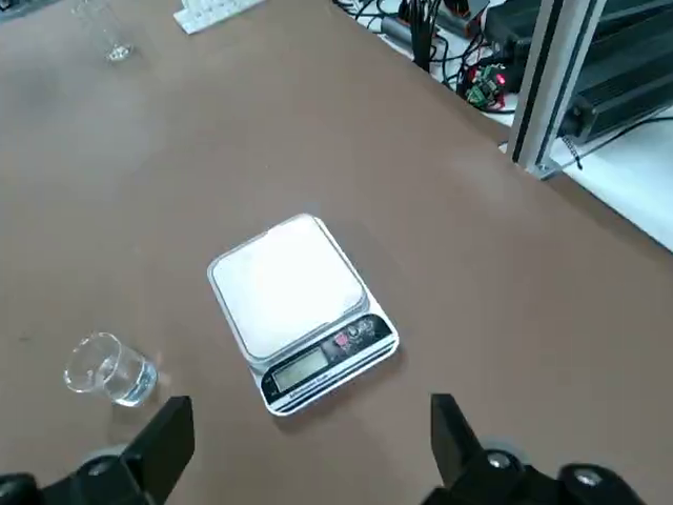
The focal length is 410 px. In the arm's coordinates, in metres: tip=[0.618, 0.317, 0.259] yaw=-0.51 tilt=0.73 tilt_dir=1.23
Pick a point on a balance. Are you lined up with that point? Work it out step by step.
Balance: at (299, 309)
Where the gripper would land if lowered straight down: (372, 474)
Error right in the picture ≈ -0.066 m
Error up in the picture ≈ 0.149 m
Picture right, in the arm's axes = (cos(yaw), sin(yaw)) = (cos(-0.51), sin(-0.51)) = (0.873, -0.488)
Picture up, in the arm's axes = (-sin(yaw), cos(yaw)) = (0.488, 0.873)
Move = error right * picture right + error up * picture up = -0.066 * (0.873, -0.488) + 0.149 * (0.488, 0.873) = (0.015, 0.162) m
Target = tip + move = (0.618, 0.317) + (0.015, 0.162) = (0.633, 0.479) m
Length of the move = sqrt(0.015^2 + 0.162^2) = 0.163 m
Lined up (within 0.02 m)? 0.163 >= 0.02, so no
